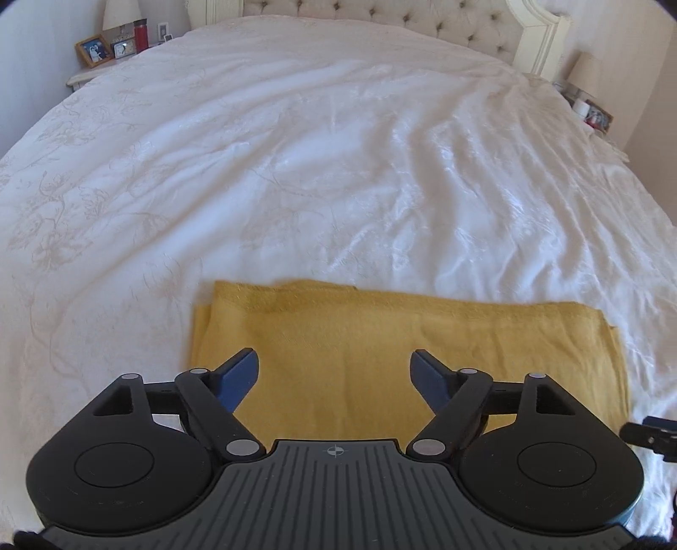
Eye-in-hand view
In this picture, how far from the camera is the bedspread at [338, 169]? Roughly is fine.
364 mm
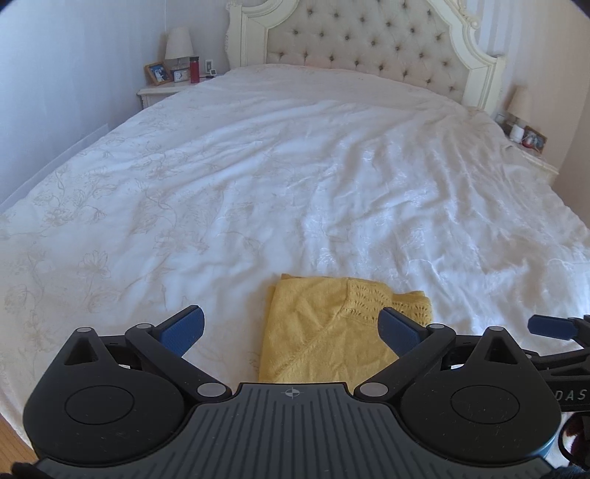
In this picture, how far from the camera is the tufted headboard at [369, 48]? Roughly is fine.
1321 mm
